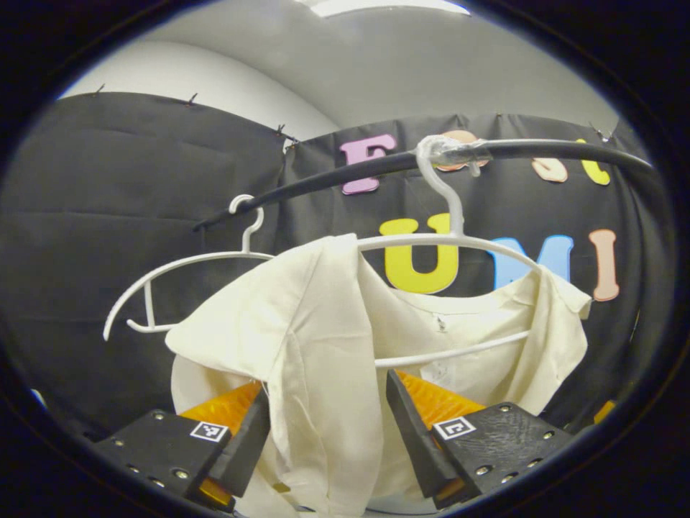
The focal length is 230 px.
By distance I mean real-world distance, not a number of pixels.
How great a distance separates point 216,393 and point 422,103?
317.5 centimetres

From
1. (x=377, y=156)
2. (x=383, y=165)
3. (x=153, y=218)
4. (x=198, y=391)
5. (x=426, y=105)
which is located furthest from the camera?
(x=426, y=105)

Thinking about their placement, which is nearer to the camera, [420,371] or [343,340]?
[343,340]

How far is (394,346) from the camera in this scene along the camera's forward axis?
15.9 cm

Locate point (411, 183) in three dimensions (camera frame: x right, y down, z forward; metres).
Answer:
(0.298, -0.380, 0.937)

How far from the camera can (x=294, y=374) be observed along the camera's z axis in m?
0.101

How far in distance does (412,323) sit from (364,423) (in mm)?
92

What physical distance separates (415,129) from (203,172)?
1050 millimetres

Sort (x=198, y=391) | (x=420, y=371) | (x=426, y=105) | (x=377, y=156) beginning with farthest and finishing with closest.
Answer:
(x=426, y=105) → (x=377, y=156) → (x=420, y=371) → (x=198, y=391)

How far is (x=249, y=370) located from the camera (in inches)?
3.58

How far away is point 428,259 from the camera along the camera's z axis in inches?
32.76

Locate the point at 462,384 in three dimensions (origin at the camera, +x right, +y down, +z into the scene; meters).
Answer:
(0.124, 0.145, 0.180)

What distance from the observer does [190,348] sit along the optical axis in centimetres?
10.0

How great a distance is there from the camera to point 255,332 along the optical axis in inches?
4.09

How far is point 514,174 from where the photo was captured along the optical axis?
2.263ft

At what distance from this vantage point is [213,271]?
32.30 inches

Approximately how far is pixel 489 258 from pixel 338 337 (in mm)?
821

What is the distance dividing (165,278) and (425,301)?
84.1 cm

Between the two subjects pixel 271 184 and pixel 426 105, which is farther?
pixel 426 105

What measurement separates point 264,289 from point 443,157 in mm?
179

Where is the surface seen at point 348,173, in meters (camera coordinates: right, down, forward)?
(0.005, -0.101, 0.223)

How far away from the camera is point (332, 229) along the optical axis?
1063 mm

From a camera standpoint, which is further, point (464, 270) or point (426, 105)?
point (426, 105)
